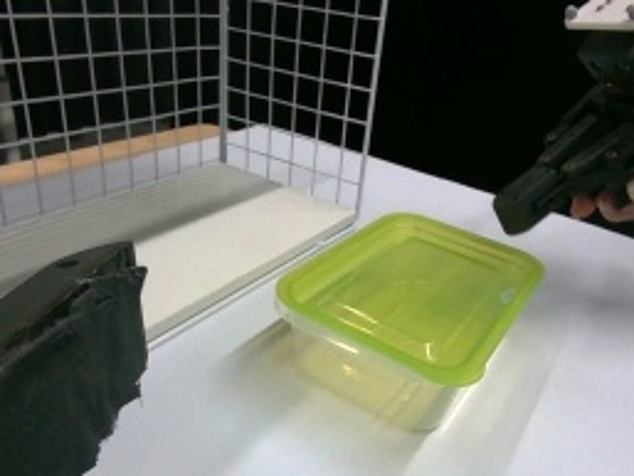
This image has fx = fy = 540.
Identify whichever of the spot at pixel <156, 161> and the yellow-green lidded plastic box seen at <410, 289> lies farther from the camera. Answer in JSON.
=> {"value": "spot at pixel <156, 161>"}
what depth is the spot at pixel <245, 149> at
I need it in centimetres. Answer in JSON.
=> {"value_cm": 58.7}
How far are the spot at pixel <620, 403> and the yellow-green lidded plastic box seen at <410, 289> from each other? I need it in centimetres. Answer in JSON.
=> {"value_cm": 13.7}
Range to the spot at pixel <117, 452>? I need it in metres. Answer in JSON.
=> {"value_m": 0.236}
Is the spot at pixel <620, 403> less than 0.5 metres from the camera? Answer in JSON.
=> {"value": true}
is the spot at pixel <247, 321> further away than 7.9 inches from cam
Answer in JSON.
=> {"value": true}
